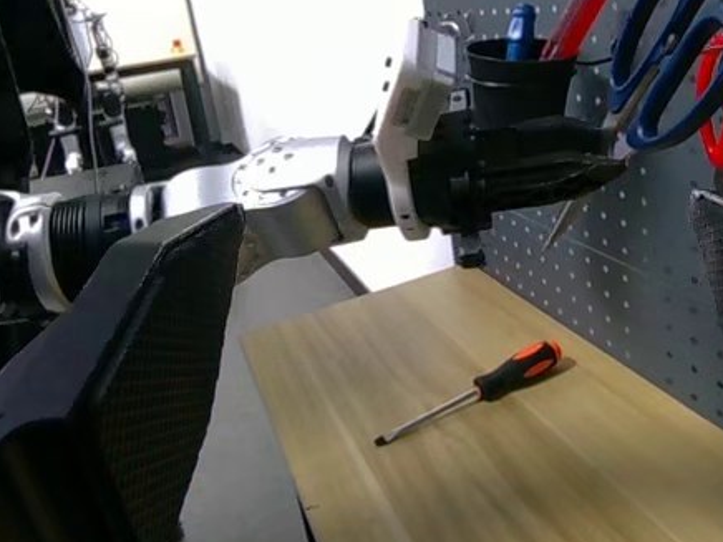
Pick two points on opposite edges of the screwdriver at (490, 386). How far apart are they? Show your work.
True size ≈ 17.3 cm
Edge pixels: (385, 445), (559, 348)
Size in the image = √((559 - 385)² + (445 - 348)²) = 199 px
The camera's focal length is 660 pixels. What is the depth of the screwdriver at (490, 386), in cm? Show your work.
Distance from the camera = focal length × true size / size in the image = 660 × 17.3 / 199 = 57.4 cm
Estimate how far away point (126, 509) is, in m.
0.063
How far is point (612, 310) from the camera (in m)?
0.563
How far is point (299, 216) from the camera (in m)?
0.337
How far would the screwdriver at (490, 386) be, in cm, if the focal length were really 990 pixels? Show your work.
Distance from the camera = focal length × true size / size in the image = 990 × 17.3 / 199 = 86.1 cm
